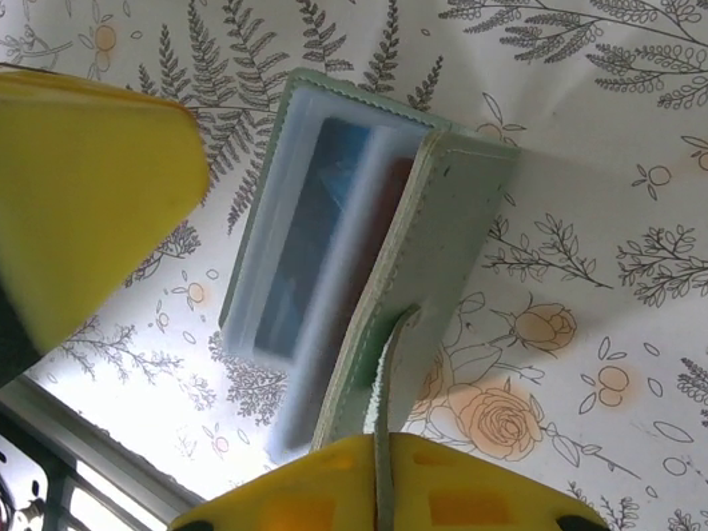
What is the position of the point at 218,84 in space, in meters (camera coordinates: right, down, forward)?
(-0.055, -0.074, 0.213)

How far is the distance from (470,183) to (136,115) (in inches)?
3.32

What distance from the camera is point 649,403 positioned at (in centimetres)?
15.8

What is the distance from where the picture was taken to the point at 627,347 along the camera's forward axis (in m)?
0.159

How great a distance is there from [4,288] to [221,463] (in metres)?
0.201

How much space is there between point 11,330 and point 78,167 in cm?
2.4

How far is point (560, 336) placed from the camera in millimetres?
167

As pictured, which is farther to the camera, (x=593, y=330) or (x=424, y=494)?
(x=593, y=330)

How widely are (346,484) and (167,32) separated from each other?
0.211 metres

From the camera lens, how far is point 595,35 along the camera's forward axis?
0.149m

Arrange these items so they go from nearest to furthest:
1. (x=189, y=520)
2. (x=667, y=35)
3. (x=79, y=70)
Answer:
(x=189, y=520) < (x=667, y=35) < (x=79, y=70)

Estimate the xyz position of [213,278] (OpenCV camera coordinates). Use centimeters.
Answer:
(-6.2, 0.6, 23.2)

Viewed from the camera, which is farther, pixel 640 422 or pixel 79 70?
pixel 79 70

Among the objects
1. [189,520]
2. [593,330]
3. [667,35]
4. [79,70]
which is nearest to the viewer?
[189,520]

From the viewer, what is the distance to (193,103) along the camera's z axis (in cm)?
22.1

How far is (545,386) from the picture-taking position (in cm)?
17.2

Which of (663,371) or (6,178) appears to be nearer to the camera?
(6,178)

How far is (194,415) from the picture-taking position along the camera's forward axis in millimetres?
251

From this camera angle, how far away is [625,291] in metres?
0.156

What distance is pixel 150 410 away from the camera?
26.5 cm

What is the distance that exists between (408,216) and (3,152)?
7.2cm

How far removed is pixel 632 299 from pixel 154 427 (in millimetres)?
226

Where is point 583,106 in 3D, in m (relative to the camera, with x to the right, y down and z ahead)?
(0.069, -0.048, 0.153)
